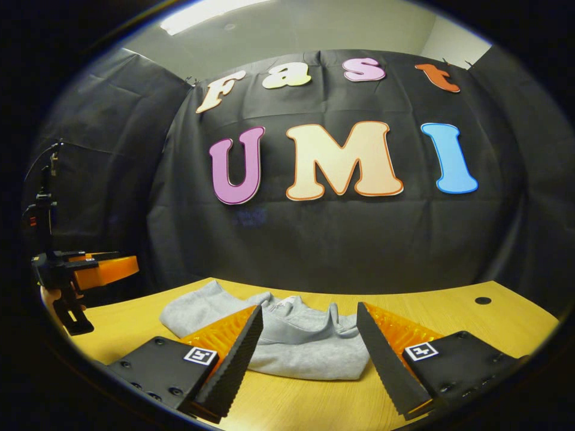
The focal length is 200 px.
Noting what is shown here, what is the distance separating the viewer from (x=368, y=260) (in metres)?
0.536

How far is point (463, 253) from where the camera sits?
0.409 m

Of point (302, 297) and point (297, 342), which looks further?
point (302, 297)

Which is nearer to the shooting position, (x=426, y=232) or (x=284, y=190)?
(x=426, y=232)

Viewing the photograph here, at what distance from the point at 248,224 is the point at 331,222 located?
303 mm

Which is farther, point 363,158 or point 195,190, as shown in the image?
point 195,190

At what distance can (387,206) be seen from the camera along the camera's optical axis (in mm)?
514

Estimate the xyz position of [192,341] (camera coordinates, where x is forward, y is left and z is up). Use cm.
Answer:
(8.0, 6.0, -8.3)

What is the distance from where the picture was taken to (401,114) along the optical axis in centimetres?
49.7

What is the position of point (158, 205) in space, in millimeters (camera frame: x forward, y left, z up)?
(832, 675, 66)

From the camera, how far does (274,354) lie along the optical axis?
0.759ft

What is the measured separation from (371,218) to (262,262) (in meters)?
0.413

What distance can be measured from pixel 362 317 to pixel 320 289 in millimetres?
512

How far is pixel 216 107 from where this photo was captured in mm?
780

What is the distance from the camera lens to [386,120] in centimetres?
51.8

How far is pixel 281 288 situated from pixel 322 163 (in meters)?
0.511

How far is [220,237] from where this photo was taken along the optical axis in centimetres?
75.5

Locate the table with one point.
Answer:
[463, 326]
